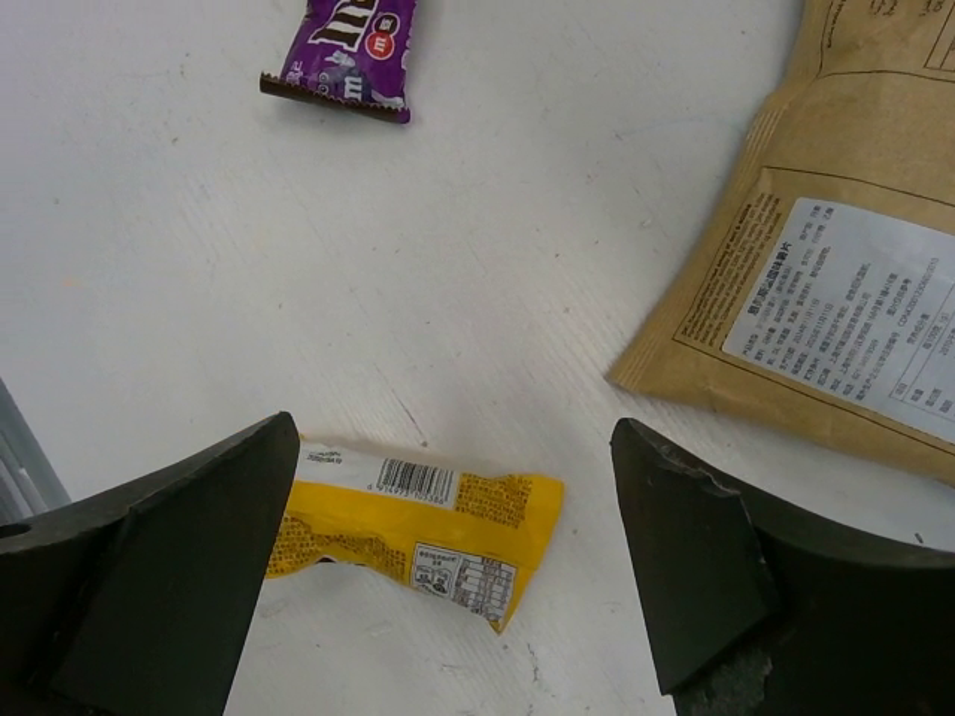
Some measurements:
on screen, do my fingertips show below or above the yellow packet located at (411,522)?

Above.

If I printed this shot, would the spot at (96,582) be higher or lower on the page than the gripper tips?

Lower.

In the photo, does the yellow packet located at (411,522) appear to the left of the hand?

Yes.

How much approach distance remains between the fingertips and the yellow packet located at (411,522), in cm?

1.1 centimetres forward.

